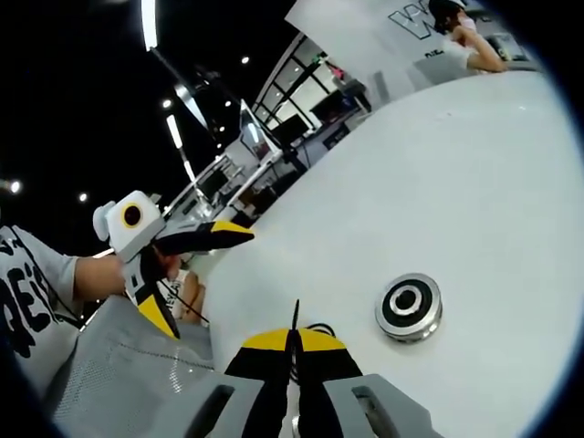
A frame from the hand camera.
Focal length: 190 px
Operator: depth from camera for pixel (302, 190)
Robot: roughly 50.7 cm
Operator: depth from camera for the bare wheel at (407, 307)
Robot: roughly 8.9 cm
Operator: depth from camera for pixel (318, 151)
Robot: roughly 201.5 cm
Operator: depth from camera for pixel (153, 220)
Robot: roughly 19.2 cm
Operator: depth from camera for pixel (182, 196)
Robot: roughly 430.9 cm
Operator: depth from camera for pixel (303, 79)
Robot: roughly 285.5 cm
